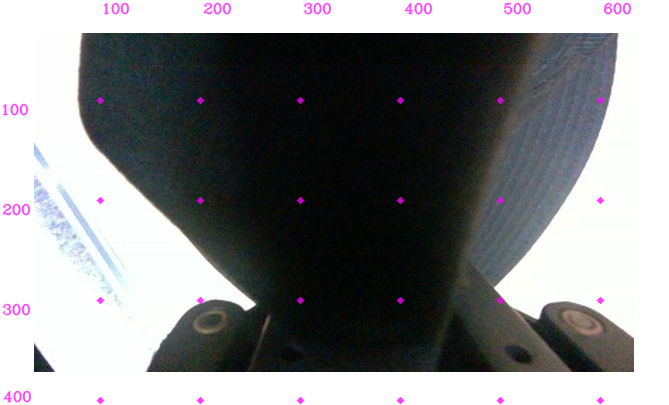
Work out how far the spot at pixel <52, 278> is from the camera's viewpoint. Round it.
89cm.
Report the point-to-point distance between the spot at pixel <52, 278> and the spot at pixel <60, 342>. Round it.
20cm.
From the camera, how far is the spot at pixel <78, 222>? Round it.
85cm.
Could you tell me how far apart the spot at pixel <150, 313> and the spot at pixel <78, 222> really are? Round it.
32cm.
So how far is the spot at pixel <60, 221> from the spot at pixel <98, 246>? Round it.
12cm.
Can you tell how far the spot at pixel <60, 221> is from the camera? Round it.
85cm.
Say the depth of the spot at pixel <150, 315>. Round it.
90cm.
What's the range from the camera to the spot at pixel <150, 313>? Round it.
90cm.
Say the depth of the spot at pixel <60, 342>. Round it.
91cm.
